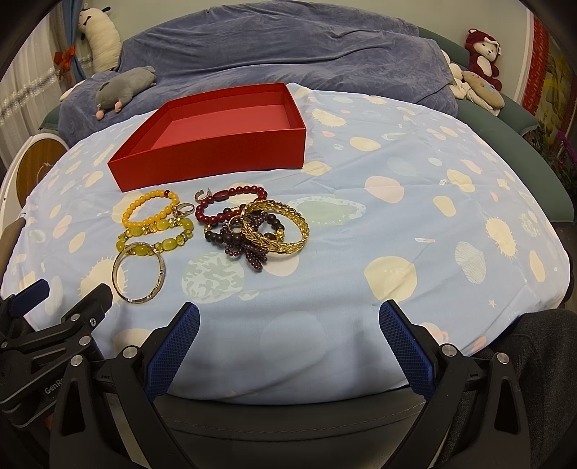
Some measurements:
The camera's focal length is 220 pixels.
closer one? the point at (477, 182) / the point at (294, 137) the point at (294, 137)
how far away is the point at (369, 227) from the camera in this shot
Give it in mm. about 191 millimetres
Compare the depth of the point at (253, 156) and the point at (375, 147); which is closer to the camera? the point at (253, 156)
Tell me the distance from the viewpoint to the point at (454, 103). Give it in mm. about 793 millimetres
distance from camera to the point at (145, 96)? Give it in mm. about 756 millimetres
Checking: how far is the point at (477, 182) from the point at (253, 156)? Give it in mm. about 339 millimetres
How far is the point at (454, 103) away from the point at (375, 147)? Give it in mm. about 1129 millimetres
